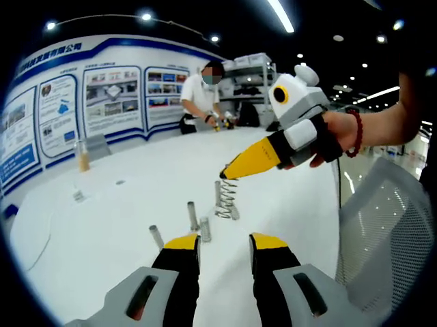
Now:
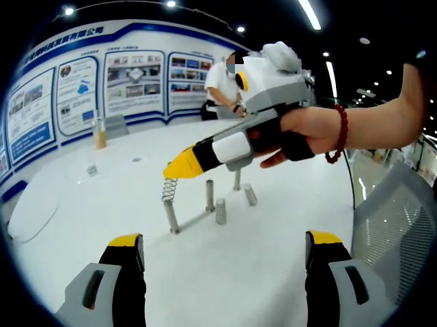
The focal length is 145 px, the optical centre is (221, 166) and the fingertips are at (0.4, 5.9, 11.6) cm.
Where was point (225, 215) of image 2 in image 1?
[209, 232]
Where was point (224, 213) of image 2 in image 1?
[209, 231]
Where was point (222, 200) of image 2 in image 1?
[205, 219]
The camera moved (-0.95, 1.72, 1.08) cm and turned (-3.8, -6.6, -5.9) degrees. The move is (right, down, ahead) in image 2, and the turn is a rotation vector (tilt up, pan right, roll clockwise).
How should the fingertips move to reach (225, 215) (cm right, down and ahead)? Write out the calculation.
Same point in image 1: (209, 232)
Lens distortion: small
With the camera's turn undone = (209, 232) rotated by (3.8, 6.6, 5.9) degrees = (220, 220)
Shift in x = 220 - 225 = -5 px, too small to triangulate
Depth ≈ 22.9 cm
Right of the camera ≈ 0.5 cm
Down from the camera ≈ 8.0 cm
Offset = (right, down, depth) - fingertips = (0.5, 8.0, 22.9) - (0.4, 5.9, 11.6) = (0.1, 2.1, 11.3) cm
Would closing now pinch that exact spot? no
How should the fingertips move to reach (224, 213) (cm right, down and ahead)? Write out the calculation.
Same point in image 1: (209, 231)
Lens distortion: small
With the camera's turn undone = (209, 231) rotated by (3.8, 6.6, 5.9) degrees = (220, 219)
Shift in y = 219 - 213 = 6 px, too small to triangulate
Depth ≈ 23.3 cm
Right of the camera ≈ 0.5 cm
Down from the camera ≈ 7.8 cm
Offset = (right, down, depth) - fingertips = (0.5, 7.8, 23.3) - (0.4, 5.9, 11.6) = (0.1, 1.9, 11.7) cm
Would closing now pinch that exact spot? no
